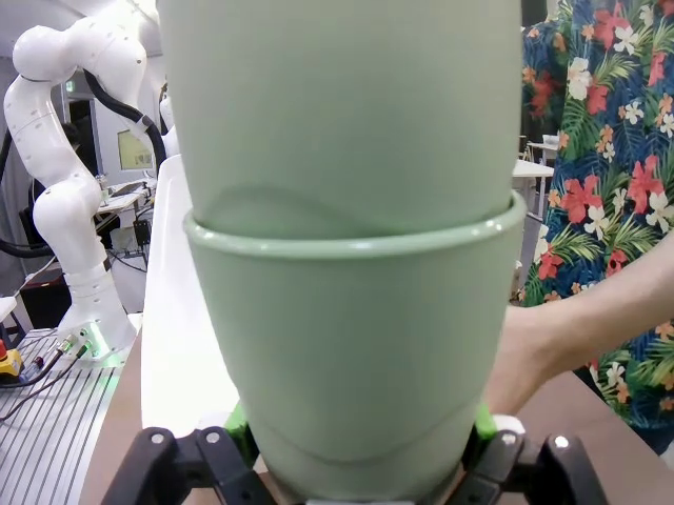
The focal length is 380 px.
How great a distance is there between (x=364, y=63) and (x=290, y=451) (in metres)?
0.08

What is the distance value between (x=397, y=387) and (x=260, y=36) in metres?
0.06

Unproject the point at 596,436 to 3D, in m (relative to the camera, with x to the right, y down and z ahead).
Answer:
(0.283, 0.187, 0.315)

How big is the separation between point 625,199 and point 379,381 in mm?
491

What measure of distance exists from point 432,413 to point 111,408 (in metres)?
0.49

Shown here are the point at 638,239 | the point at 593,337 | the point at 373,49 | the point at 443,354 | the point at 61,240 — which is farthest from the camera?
the point at 61,240

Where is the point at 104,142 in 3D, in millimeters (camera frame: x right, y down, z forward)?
(-3469, -1833, 4726)

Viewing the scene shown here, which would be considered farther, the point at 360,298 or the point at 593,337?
the point at 593,337

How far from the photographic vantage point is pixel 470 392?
0.255 ft

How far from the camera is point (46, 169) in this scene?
1.983ft

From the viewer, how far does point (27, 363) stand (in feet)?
2.28

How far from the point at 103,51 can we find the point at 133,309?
2.20 m

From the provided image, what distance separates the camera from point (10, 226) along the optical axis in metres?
3.06

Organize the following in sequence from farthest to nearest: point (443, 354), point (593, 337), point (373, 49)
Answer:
point (593, 337), point (443, 354), point (373, 49)

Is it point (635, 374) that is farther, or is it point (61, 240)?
point (61, 240)

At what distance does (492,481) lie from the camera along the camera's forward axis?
0.08 metres

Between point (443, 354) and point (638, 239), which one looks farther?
point (638, 239)

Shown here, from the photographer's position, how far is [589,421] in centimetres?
33.8

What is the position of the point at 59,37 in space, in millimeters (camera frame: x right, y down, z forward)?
(-546, -449, 500)

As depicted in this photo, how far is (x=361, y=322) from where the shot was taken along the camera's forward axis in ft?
0.20

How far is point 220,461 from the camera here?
0.08 m

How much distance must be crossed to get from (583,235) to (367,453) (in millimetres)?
518

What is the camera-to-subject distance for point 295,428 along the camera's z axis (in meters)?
0.08
